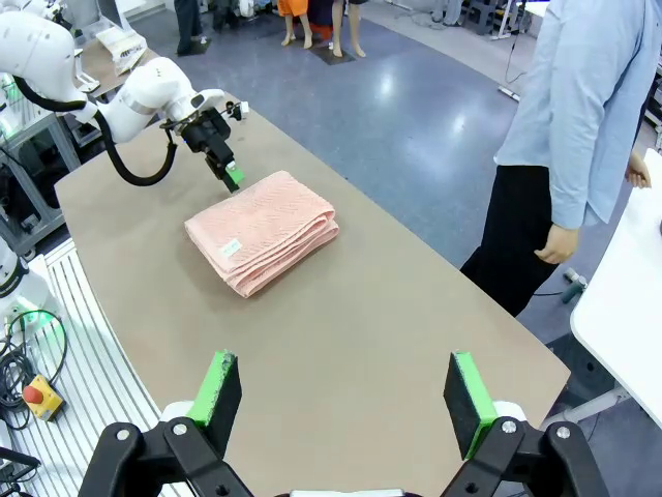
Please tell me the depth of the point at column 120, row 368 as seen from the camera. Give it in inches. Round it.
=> 28 inches
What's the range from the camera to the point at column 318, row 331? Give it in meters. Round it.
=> 0.63 meters
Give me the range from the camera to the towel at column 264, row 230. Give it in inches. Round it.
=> 27 inches
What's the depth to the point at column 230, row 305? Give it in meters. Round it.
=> 0.65 meters
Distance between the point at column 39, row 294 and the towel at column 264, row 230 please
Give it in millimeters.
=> 647 millimeters
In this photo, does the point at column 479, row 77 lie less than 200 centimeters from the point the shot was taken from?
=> no
